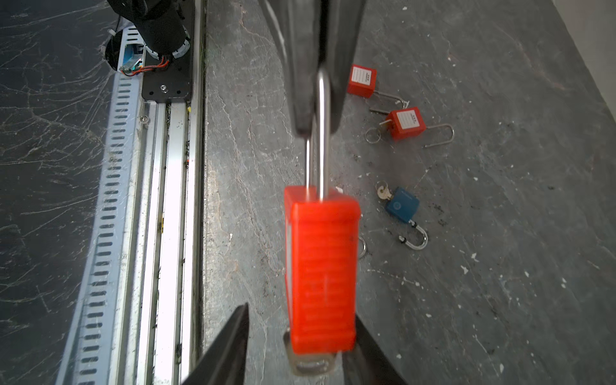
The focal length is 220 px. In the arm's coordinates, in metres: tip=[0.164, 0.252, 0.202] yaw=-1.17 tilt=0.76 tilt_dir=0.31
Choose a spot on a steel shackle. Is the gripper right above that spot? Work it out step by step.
Steel shackle: pixel (322, 139)
Going straight down, the gripper lands at: (292, 316)
Gap right in the picture ≈ 0.006 m
Gap up in the picture ≈ 0.054 m
Picture right, in the arm's axes = (cos(yaw), sin(yaw)) = (cos(-1.17), sin(-1.17)) = (0.390, -0.921)
Picture up, in the arm's axes = (-sin(yaw), cos(yaw)) = (0.921, 0.390)
Move = gap right × picture right + gap up × picture up = 0.006 × (0.390, -0.921) + 0.054 × (0.921, 0.390) = (0.052, 0.016) m
Target = tip + move = (0.164, 0.252) + (0.052, 0.016) = (0.216, 0.268) m
Length of the move = √(0.052² + 0.016²) = 0.054 m
Lined up (within 0.02 m)? 0.054 ≥ 0.02, so no
